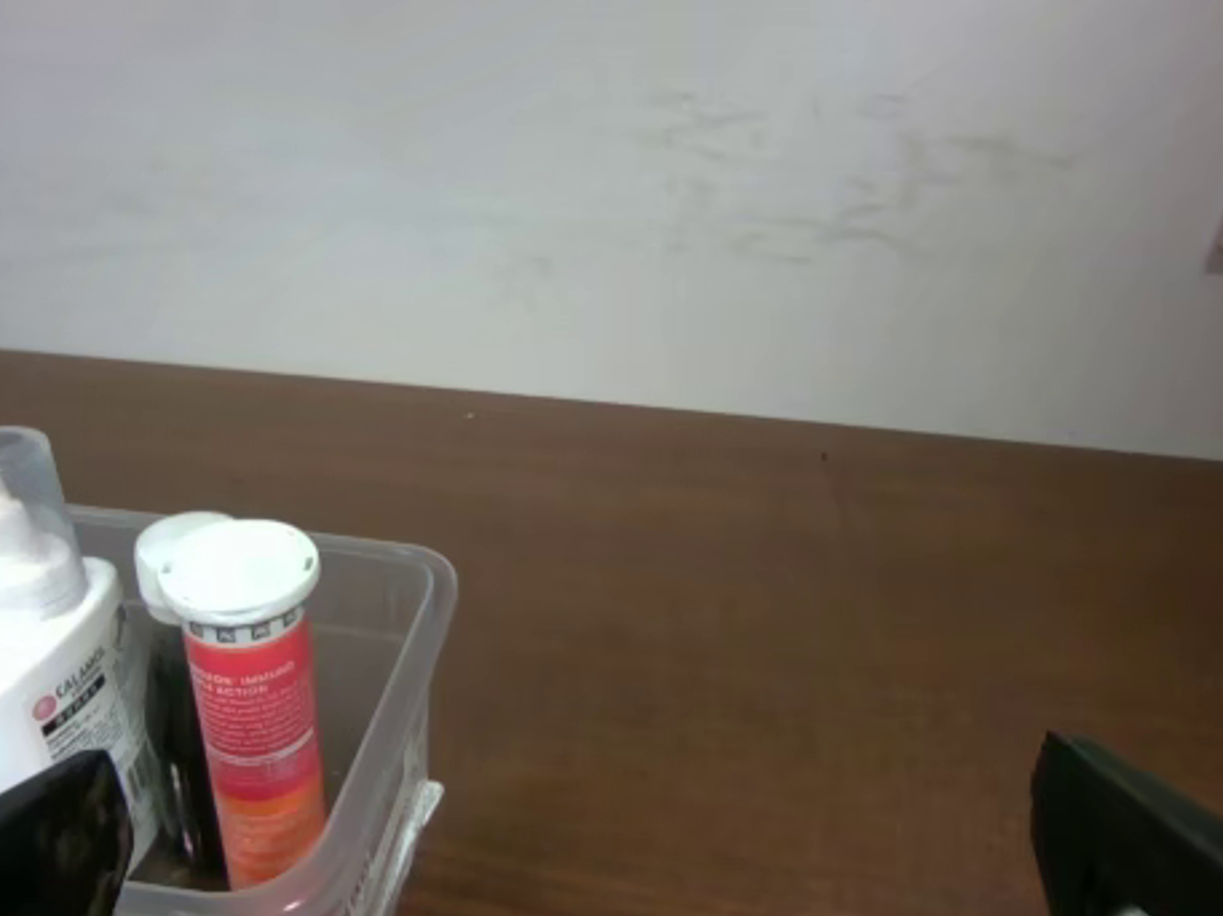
Find the true width of the white cap @ column 242, row 571. In inches, please.
1.3 inches

What is the depth value of the white cap @ column 242, row 571 in inches?
7.5 inches

The white cap @ column 242, row 571 is how far from the white bottle @ column 46, row 670 in inches?
3.2 inches

